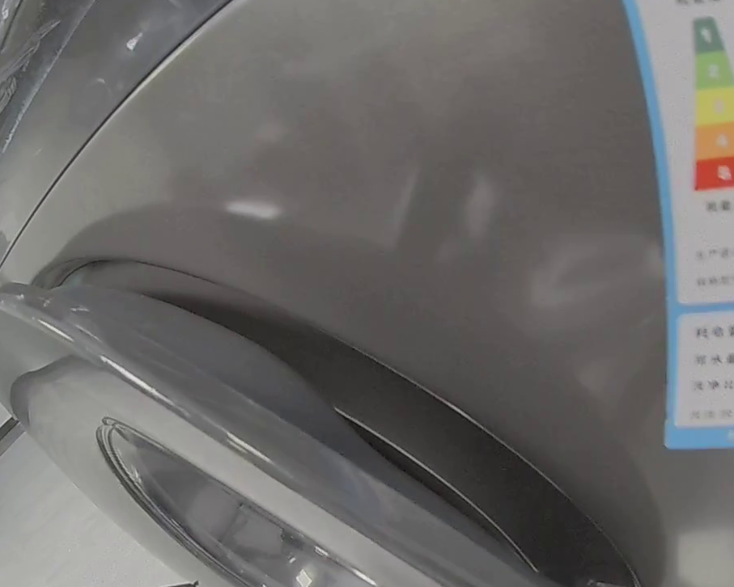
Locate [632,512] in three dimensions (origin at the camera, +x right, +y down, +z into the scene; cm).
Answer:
(7.3, 5.7, 9.1)

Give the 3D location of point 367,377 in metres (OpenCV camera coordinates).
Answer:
(0.000, 0.022, 0.109)

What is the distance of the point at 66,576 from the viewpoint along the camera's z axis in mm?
974

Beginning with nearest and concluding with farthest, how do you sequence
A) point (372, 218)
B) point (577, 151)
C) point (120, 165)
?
point (577, 151) < point (372, 218) < point (120, 165)

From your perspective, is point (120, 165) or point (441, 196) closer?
point (441, 196)

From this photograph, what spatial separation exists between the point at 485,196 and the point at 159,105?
75mm

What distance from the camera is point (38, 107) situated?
4.16 inches

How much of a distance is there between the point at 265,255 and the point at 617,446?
9.6 cm

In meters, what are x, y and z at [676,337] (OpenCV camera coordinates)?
(0.057, 0.006, 0.067)

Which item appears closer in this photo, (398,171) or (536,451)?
(398,171)

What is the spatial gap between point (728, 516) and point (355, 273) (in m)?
0.11

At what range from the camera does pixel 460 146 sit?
0.228 feet

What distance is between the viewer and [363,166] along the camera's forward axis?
0.259ft

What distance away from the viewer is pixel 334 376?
11.4 centimetres

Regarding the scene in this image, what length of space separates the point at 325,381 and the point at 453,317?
4.6 cm

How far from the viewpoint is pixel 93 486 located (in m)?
0.30

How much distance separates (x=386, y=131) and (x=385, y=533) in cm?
7.2

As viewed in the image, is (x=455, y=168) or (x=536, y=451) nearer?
(x=455, y=168)

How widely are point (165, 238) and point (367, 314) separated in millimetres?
63

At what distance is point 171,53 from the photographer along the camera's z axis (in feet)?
0.27

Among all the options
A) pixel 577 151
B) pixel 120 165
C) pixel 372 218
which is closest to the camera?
pixel 577 151

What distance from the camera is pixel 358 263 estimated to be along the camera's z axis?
3.60 inches

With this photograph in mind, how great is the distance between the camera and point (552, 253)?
2.81 inches
